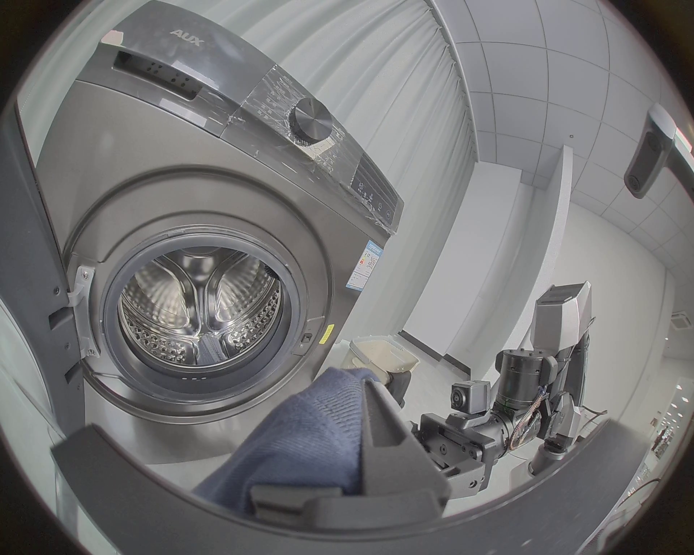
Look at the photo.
Along the viewing direction, how far away is the point at x=205, y=171?
=> ~0.5 ft
Depth of the plain white wall at x=477, y=260 from the viewer?
=> ~7.3 ft
distance from camera to the point at x=500, y=314?
=> ~6.7 ft
Estimate the distance from the camera to the point at x=197, y=237.
=> ~0.6 ft
